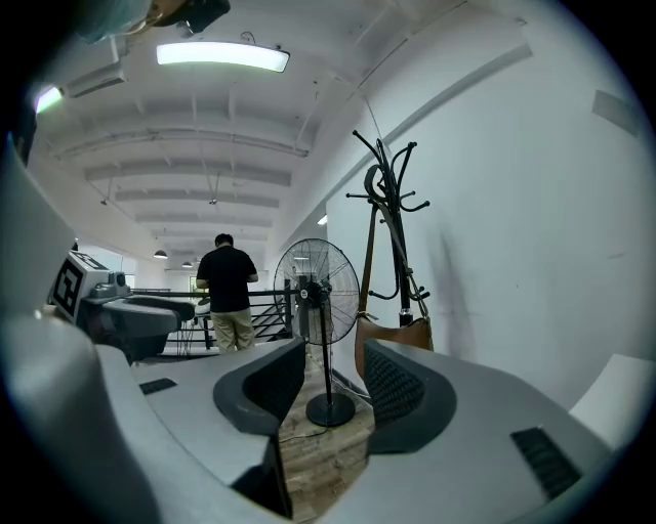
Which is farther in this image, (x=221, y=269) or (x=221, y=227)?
(x=221, y=227)

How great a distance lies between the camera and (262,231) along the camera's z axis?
497.6cm

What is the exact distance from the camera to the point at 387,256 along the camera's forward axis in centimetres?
104.1

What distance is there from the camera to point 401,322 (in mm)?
497

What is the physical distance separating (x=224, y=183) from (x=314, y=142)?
7.690ft

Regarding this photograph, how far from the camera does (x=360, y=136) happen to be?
53.0 cm

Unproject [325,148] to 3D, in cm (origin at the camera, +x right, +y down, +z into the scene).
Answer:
(-6.6, -160.8, 188.9)

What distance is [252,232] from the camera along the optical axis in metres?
4.881

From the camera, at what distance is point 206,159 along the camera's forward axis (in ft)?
7.401

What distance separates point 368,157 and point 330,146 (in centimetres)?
88.8

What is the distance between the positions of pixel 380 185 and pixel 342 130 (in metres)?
1.493

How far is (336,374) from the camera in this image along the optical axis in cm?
151.3

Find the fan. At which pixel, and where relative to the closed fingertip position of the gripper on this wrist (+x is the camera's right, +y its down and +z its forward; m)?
(318, 292), offset (-0.080, 0.162, 1.018)

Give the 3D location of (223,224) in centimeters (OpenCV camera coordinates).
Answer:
(-321.7, -116.9, 409.7)

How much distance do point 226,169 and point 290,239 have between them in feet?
7.012

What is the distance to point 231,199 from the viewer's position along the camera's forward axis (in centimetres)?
346.4

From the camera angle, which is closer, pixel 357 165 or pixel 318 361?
pixel 357 165
